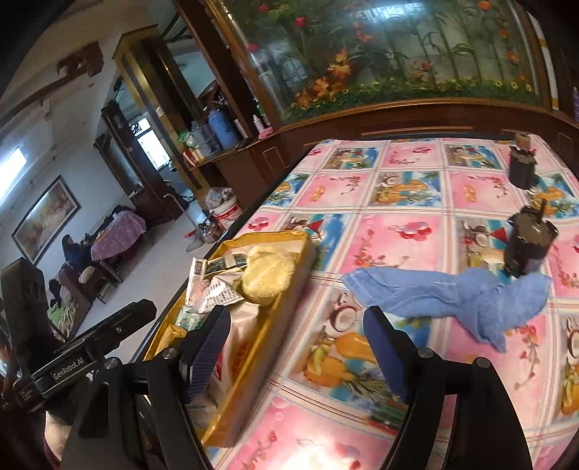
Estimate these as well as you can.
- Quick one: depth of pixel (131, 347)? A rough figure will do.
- 159 cm.
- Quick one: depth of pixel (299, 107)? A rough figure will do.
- 127 cm.
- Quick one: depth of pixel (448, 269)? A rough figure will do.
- 22 cm.
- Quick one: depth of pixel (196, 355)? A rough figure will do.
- 7 cm.
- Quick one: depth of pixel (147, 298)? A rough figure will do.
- 206 cm.
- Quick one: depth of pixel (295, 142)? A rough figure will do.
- 142 cm.
